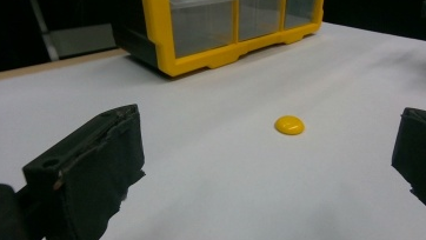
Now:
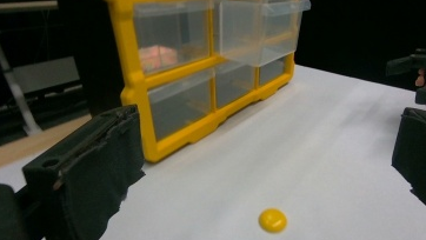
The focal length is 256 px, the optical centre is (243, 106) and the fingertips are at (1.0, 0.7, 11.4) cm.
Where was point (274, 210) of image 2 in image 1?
[292, 117]
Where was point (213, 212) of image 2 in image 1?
[227, 116]
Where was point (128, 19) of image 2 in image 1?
out of view
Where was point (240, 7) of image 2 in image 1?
out of view
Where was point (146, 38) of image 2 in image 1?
out of view
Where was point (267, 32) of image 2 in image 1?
out of view
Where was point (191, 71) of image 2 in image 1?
out of view
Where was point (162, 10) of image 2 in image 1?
out of view
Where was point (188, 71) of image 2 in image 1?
out of view
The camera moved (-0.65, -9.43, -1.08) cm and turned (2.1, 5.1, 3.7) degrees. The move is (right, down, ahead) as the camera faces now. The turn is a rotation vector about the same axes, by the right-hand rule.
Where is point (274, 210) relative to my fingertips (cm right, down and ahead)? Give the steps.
Match in image 1: (292, 117)
Lens distortion: small
Corrected for the turn = (292, 117) rotated by (-2.1, -5.1, -3.7) degrees = (270, 124)
Shift in y = 124 - 210 = -86 px
Pixels from centre = 124 - 106 = 18 px
Depth = (focal length * move down - pixels from centre * move ahead) / shift = (256 * (-9.43) - 18 * (-1.08)) / (-86) = (-2414.08 - (-19.44)) / (-86) = -2394.64 / (-86) = 27.8 cm
Right of the camera = (x - centre x) * depth / focal length = (274 - 243) * 27.8 / 256 = 3.4 cm
Down from the camera = (y - centre y) * depth / focal length = (210 - 106) * 27.8 / 256 = 11.3 cm
Offset = (right, down, depth) - fingertips = (3.4, 11.3, 27.8) - (1.0, 0.7, 11.4) = (2.4, 10.6, 16.4) cm
Between the fingers? no
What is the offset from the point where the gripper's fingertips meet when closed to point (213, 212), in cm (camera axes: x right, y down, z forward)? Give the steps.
Match in image 1: (227, 116)
Lens distortion: small
Corrected for the turn = (227, 116) rotated by (-2.1, -5.1, -3.7) degrees = (205, 127)
Shift in y = 127 - 212 = -85 px
Pixels from centre = 127 - 106 = 21 px
Depth = (focal length * move down - pixels from centre * move ahead) / shift = (256 * (-9.43) - 21 * (-1.08)) / (-85) = (-2414.08 - (-22.68)) / (-85) = -2391.4 / (-85) = 28.1 cm
Right of the camera = (x - centre x) * depth / focal length = (213 - 243) * 28.1 / 256 = -3.3 cm
Down from the camera = (y - centre y) * depth / focal length = (212 - 106) * 28.1 / 256 = 11.6 cm
Offset = (right, down, depth) - fingertips = (-3.3, 11.6, 28.1) - (1.0, 0.7, 11.4) = (-4.3, 10.9, 16.7) cm
Between the fingers? no
